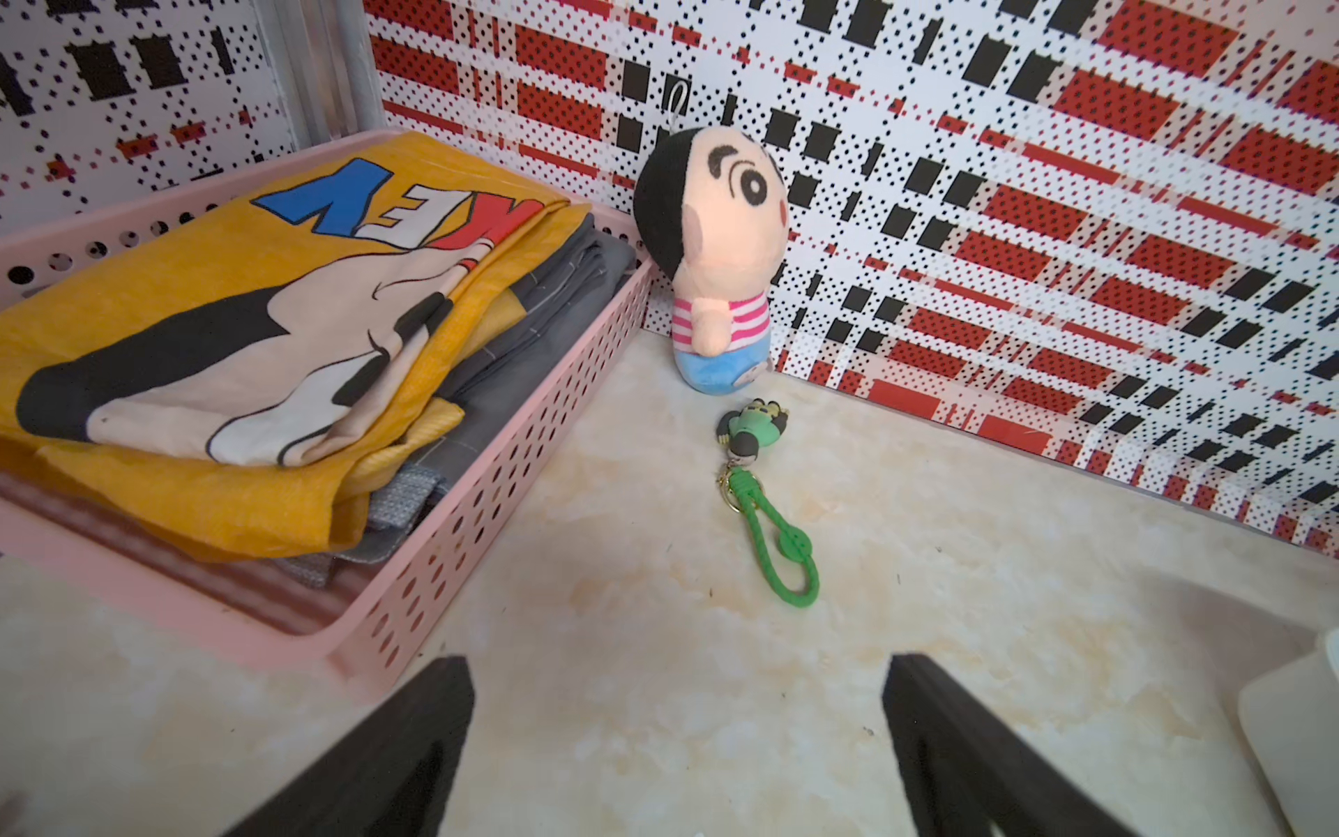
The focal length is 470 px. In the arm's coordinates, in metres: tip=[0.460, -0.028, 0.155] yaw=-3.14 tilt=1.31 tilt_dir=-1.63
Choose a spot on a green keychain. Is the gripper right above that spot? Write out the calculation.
Green keychain: pixel (780, 537)
Where the gripper would land: (595, 825)
Error right in the picture ~ 0.099 m
Error up in the picture ~ 0.136 m
Picture right, in the arm's axes = (cos(yaw), sin(yaw)) = (cos(-3.14), sin(-3.14)) = (-1.000, -0.002)
Picture up, in the arm's axes = (-sin(yaw), cos(yaw)) = (0.002, -1.000)
Move = error right * picture right + error up * picture up = 0.099 * (-1.000, -0.002) + 0.136 * (0.002, -1.000) = (-0.099, -0.136) m
New position = tip + move = (0.460, -0.028) + (-0.099, -0.136) = (0.361, -0.164) m
Length of the move = sqrt((-0.099)**2 + (-0.136)**2) = 0.168 m
Lined up (within 0.02 m)? 0.168 >= 0.02, so no
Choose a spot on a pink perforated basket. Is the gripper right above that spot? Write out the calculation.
Pink perforated basket: pixel (464, 537)
Where the gripper would land: (595, 825)
Error right in the picture ~ -0.077 m
Error up in the picture ~ 0.090 m
Picture right, in the arm's axes = (cos(yaw), sin(yaw)) = (cos(-3.14), sin(-3.14)) = (-1.000, -0.002)
Picture up, in the arm's axes = (-sin(yaw), cos(yaw)) = (0.002, -1.000)
Move = error right * picture right + error up * picture up = -0.077 * (-1.000, -0.002) + 0.090 * (0.002, -1.000) = (0.077, -0.090) m
New position = tip + move = (0.460, -0.028) + (0.077, -0.090) = (0.537, -0.118) m
Length of the move = sqrt(0.077**2 + (-0.090)**2) = 0.118 m
Lined up (within 0.02 m)? 0.118 >= 0.02, so no
